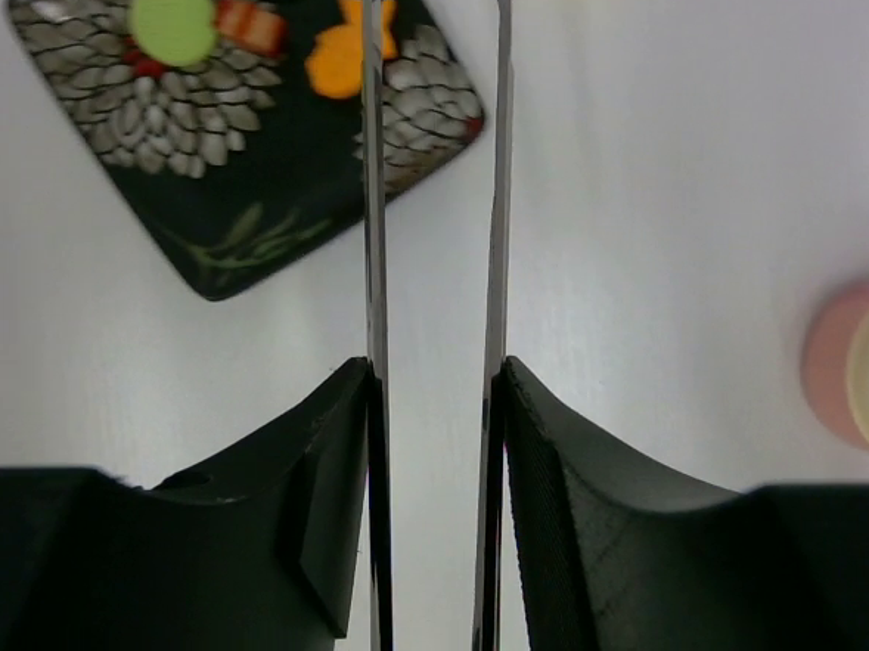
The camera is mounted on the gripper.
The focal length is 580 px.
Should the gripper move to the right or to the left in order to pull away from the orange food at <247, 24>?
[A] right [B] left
[A] right

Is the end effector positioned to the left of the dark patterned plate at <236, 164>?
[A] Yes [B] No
[B] No

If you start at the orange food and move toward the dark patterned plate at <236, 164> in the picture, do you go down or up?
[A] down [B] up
[A] down

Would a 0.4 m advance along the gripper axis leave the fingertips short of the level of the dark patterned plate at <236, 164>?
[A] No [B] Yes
[A] No

